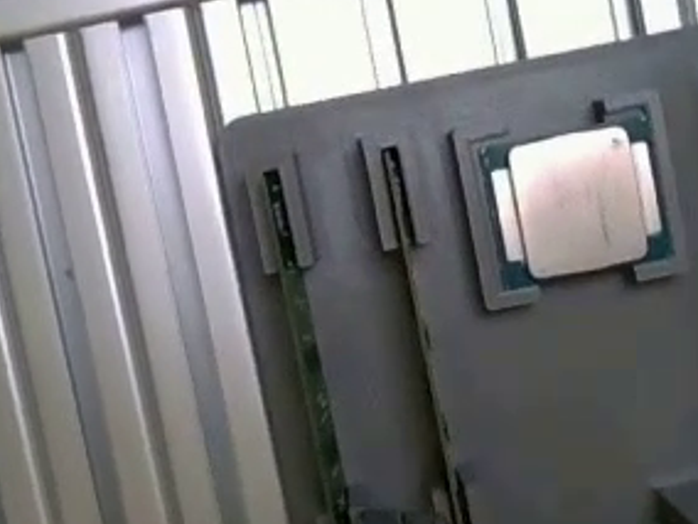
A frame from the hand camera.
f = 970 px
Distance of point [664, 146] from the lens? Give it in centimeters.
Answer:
Around 30.0 cm.
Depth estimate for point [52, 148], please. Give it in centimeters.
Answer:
About 31.8 cm from the camera.
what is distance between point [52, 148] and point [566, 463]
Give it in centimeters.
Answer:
19.8 cm
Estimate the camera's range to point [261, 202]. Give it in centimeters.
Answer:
28.9 cm, roughly.
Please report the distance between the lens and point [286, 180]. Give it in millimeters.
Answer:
Its depth is about 288 mm.
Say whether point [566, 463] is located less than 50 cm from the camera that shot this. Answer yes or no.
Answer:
Yes.
